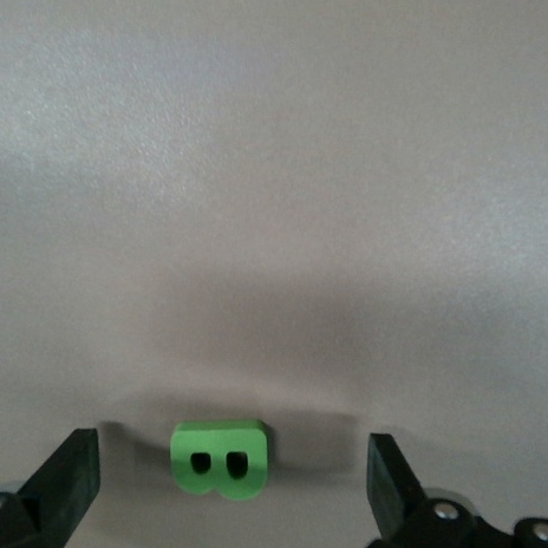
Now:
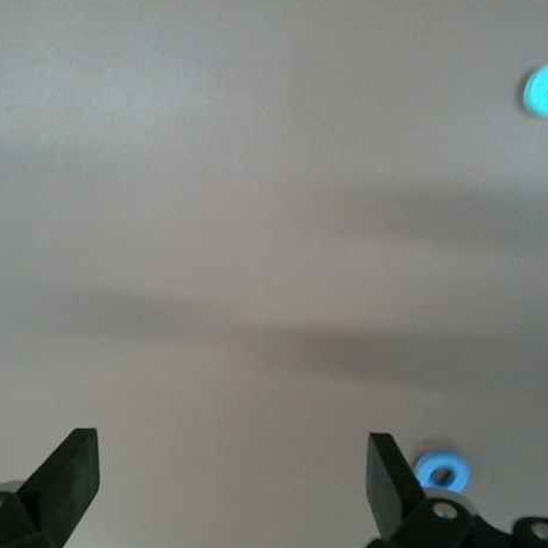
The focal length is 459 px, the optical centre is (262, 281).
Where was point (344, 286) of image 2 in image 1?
[335, 260]
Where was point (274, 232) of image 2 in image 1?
[220, 132]
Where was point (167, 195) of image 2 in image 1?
[21, 22]
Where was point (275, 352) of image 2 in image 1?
[185, 373]
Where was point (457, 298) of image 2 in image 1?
[534, 313]
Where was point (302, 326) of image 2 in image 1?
[245, 328]
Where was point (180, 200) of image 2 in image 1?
[45, 36]
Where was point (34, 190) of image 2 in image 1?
out of view
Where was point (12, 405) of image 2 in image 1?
out of view
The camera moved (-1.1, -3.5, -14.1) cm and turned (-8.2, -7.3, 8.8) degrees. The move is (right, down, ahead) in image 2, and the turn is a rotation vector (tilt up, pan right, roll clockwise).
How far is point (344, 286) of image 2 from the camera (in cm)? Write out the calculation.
Same point in image 1: (335, 260)
Lens distortion: small
Corrected for the turn = (335, 260) rotated by (8.2, 7.3, -8.8) degrees = (389, 176)
Shift in y = 176 - 286 = -110 px
Pixels from centre = 176 - 281 = -105 px
Depth = (focal length · move down - pixels from centre · move ahead) / shift = (459 · (-3.5) - (-105) · (-14.1)) / (-110) = (-1606.5 - 1480.5) / (-110) = -3087 / (-110) = 28.1 cm
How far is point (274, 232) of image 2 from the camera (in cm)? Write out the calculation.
Same point in image 1: (220, 132)
Lens distortion: small
Corrected for the turn = (220, 132) rotated by (8.2, 7.3, -8.8) degrees = (249, 61)
Shift in y = 61 - 232 = -171 px
Pixels from centre = 61 - 281 = -220 px
Depth = (focal length · move down - pixels from centre · move ahead) / shift = (459 · (-3.5) - (-220) · (-14.1)) / (-171) = (-1606.5 - 3102) / (-171) = -4708.5 / (-171) = 27.5 cm
